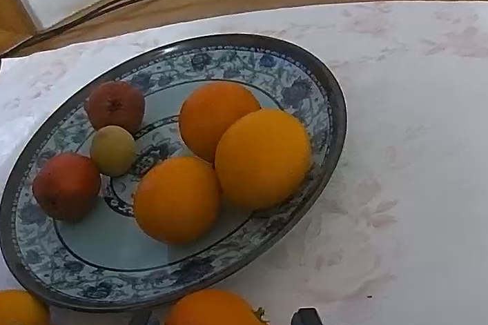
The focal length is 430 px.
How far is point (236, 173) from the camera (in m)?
0.148
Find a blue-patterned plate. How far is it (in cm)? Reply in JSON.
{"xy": [97, 263], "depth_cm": 17.3}
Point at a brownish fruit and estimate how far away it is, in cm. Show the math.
Location: (67, 182)
Edge pixels: (51, 217), (82, 155)
Size in pixels = √((82 − 51)² + (217 − 155)²) = 69 px
Actual size ≈ 3.1 cm
Depth = focal length × actual size / size in pixels = 430 × 3.1 / 69 = 19.3 cm
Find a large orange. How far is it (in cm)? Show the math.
Location: (178, 192)
Edge pixels: (176, 156), (176, 243)
Size in pixels = 243 − 156 = 87 px
Actual size ≈ 3.2 cm
Depth = focal length × actual size / size in pixels = 430 × 3.2 / 87 = 15.8 cm
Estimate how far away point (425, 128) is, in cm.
17.4
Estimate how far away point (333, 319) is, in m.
0.136
